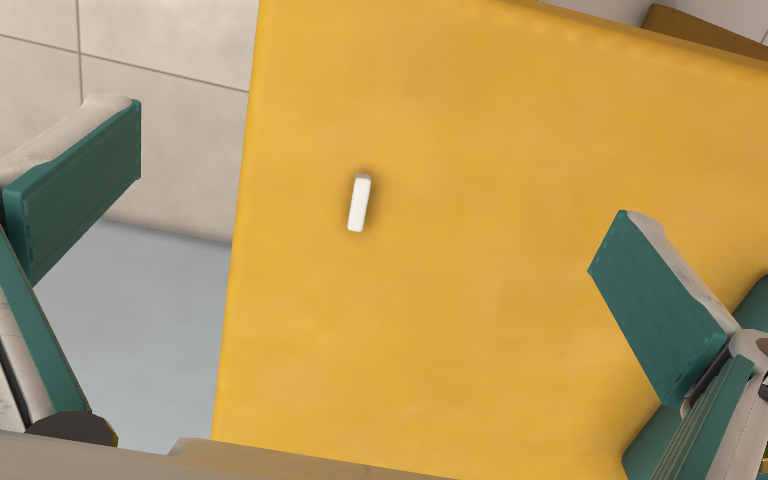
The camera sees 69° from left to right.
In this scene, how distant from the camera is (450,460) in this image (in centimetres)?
38.7

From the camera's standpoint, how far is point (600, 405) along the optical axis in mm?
357

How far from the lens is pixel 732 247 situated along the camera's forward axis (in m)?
0.29

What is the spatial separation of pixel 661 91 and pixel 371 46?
13.1cm

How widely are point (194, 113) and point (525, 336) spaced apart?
0.93m

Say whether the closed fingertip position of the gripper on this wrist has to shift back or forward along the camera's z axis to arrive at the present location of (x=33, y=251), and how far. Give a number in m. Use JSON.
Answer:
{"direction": "back", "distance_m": 0.056}

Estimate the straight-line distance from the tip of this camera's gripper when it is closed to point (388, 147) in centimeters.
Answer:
9.8

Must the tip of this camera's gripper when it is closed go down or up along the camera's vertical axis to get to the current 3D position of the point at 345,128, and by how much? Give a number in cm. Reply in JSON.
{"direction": "up", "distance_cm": 3.7}

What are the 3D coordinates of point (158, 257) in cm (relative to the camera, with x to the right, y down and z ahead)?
(-46.2, 3.6, 114.5)

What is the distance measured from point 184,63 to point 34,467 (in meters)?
1.10

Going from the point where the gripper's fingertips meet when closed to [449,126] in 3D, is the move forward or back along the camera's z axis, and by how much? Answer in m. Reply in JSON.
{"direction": "forward", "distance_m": 0.087}

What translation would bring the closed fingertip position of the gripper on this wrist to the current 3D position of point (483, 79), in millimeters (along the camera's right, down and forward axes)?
(44, -56, 76)

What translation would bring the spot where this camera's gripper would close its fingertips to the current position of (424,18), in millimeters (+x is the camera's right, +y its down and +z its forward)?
(17, -78, 63)

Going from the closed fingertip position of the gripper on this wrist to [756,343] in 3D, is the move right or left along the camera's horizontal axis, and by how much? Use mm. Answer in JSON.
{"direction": "right", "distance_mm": 82}

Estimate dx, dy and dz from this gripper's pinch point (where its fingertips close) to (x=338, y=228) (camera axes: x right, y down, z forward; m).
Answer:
(-0.023, 0.009, 0.117)

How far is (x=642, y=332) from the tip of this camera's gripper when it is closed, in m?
0.08

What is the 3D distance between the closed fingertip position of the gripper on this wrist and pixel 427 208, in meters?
0.11

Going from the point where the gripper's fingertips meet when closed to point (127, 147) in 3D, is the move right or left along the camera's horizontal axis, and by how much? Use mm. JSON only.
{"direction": "left", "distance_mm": 70}

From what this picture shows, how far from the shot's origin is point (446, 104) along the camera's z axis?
25.4 cm

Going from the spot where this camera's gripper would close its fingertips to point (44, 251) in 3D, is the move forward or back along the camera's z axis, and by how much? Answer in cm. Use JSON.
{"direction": "back", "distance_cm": 5.0}
